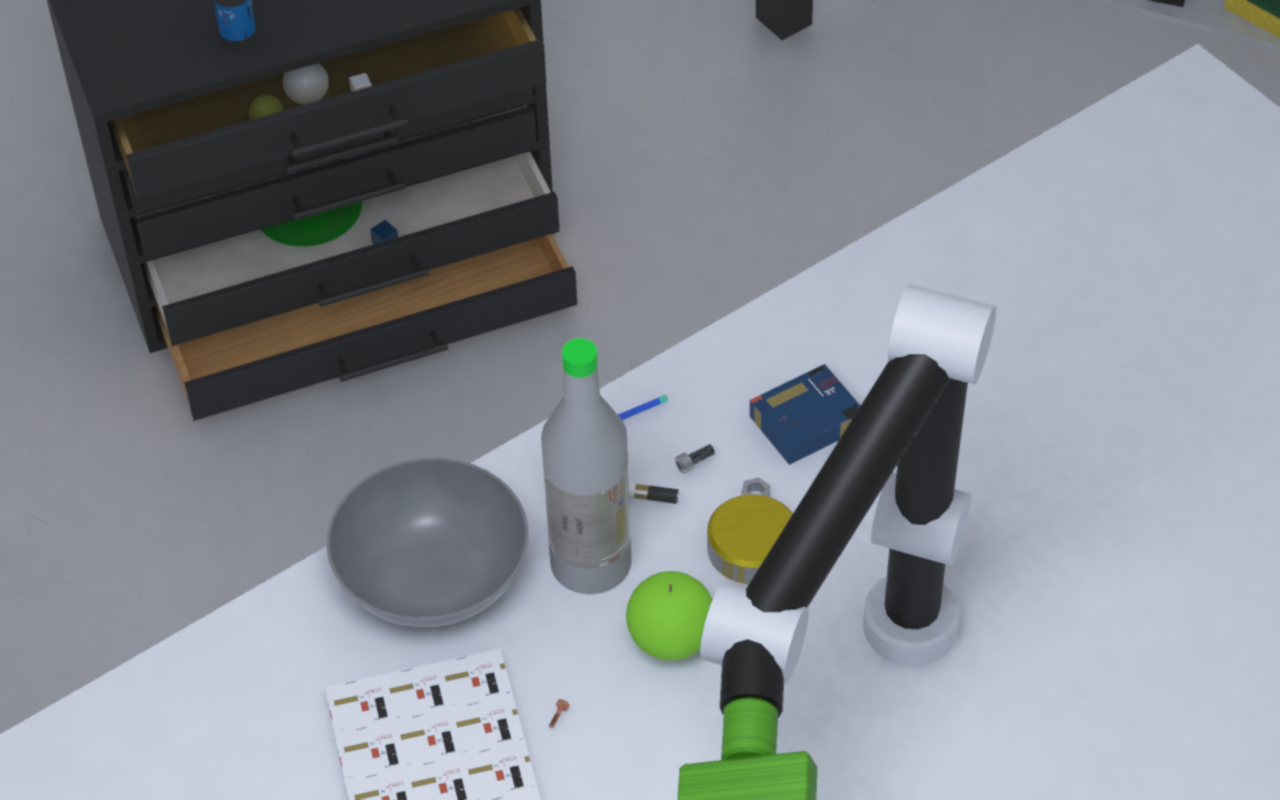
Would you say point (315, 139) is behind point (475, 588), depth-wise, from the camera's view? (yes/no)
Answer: Yes.
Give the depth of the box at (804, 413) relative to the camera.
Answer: Roughly 263 centimeters.
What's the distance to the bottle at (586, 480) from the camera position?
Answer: Roughly 240 centimeters.
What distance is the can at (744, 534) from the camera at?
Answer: Roughly 253 centimeters.
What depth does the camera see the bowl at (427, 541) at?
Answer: Roughly 257 centimeters.
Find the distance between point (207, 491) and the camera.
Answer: Roughly 349 centimeters.
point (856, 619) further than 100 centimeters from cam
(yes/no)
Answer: Yes.
